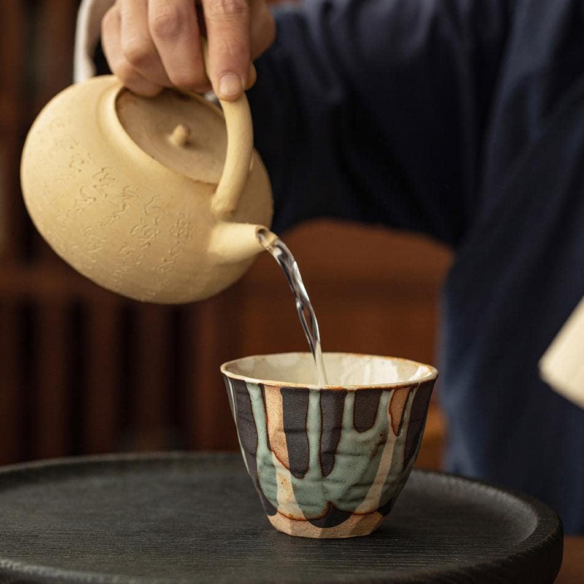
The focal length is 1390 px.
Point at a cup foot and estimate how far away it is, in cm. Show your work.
Location: (327, 532)
Endpoints: (273, 526), (379, 525)
Apparent size = √((379 - 273)² + (526 - 525)²) = 106 px
Actual size ≈ 4.0 cm
Depth = focal length × actual size / apparent size = 1390 × 4.0 / 106 = 52.5 cm
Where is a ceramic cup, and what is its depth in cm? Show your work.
Location: (327, 435)
Endpoints: (237, 432), (419, 441)
Apparent size = √((419 - 237)² + (441 - 432)²) = 182 px
Actual size ≈ 6.9 cm
Depth = focal length × actual size / apparent size = 1390 × 6.9 / 182 = 52.7 cm
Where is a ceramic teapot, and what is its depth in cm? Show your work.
Location: (148, 189)
Endpoints: (26, 138), (262, 246)
Apparent size = √((262 - 26)² + (246 - 138)²) = 260 px
Actual size ≈ 10.6 cm
Depth = focal length × actual size / apparent size = 1390 × 10.6 / 260 = 56.7 cm
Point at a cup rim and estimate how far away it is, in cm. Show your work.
Location: (328, 388)
Endpoints: (219, 369), (437, 375)
Apparent size = √((437 - 219)² + (375 - 369)²) = 218 px
Actual size ≈ 8.1 cm
Depth = focal length × actual size / apparent size = 1390 × 8.1 / 218 = 51.6 cm
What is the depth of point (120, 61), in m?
0.586
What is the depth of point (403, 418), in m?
0.522
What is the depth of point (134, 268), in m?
0.564
